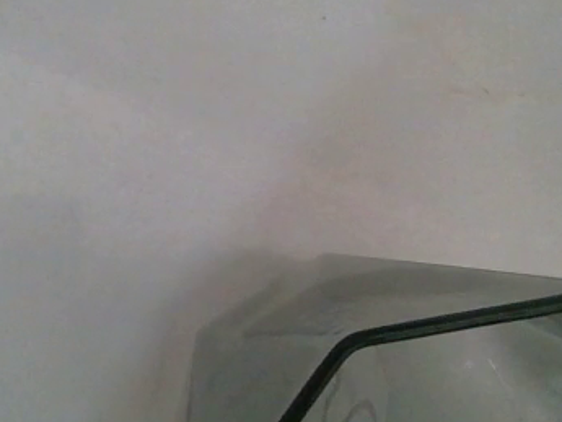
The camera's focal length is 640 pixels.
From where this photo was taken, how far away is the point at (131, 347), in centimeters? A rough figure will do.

17 centimeters.

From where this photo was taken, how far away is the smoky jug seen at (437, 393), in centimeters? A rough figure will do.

21 centimeters.

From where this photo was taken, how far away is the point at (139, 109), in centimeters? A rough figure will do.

17 centimeters.

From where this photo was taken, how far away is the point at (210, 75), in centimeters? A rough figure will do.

18 centimeters.

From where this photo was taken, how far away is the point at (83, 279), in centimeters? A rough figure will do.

16 centimeters.

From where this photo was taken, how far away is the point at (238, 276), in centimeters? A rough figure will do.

18 centimeters.

